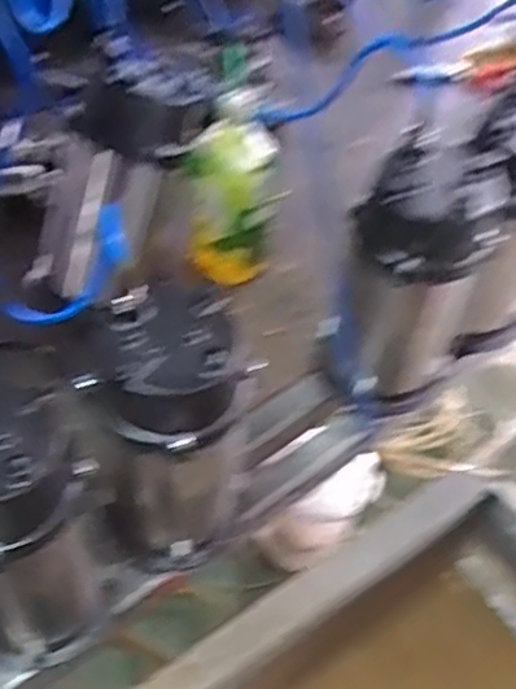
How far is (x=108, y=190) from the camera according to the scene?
32.01 inches

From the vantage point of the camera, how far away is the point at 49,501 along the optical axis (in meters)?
0.523

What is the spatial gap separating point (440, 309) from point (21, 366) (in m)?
0.465

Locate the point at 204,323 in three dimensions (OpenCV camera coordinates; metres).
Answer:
(-0.041, -0.013, 0.591)

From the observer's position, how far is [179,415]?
567mm

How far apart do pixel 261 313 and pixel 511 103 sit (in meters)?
0.349

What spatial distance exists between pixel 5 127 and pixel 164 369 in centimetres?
73.8

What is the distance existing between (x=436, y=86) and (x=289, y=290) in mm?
523

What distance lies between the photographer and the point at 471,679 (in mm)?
771

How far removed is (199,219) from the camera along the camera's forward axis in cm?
94.5

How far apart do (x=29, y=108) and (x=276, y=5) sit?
0.440m

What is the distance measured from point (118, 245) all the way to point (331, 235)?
0.935 feet

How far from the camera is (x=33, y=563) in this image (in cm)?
69.0

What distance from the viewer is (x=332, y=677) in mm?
795

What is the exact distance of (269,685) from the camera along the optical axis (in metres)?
0.782

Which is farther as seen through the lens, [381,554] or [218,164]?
[218,164]

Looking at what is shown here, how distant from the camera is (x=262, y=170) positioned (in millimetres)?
876

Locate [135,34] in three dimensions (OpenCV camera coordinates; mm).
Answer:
(-191, -462, 1266)

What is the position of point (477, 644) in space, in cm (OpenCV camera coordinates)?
(23.2, 31.6, 78.3)
